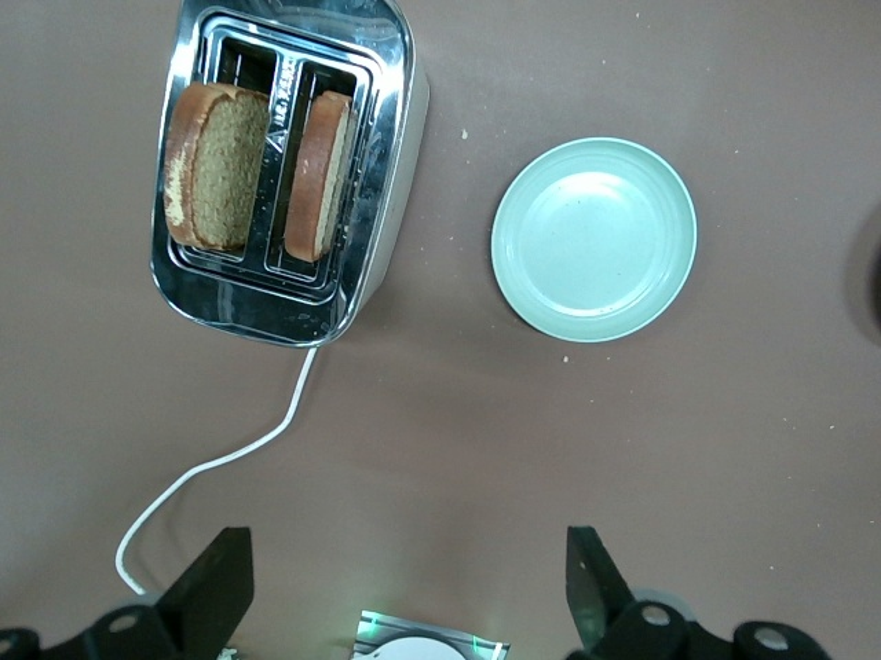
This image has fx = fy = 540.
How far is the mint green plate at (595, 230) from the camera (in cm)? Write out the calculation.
Actual size ≈ 19.9 cm
Opposite edges: (593, 138), (593, 341)
Size in pixels = 341 - 138 = 203 px
Depth = focal length · actual size / size in pixels = 540 · 19.9 / 203 = 52.9 cm
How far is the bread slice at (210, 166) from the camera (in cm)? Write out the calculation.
Actual size ≈ 10.1 cm
Opposite edges: (197, 247), (225, 84)
Size in pixels = √((225 - 197)² + (247 - 84)²) = 165 px
Depth = focal length · actual size / size in pixels = 540 · 10.1 / 165 = 33.1 cm
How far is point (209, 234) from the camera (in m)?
0.35
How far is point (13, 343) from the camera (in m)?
0.58
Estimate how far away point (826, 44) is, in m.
0.49
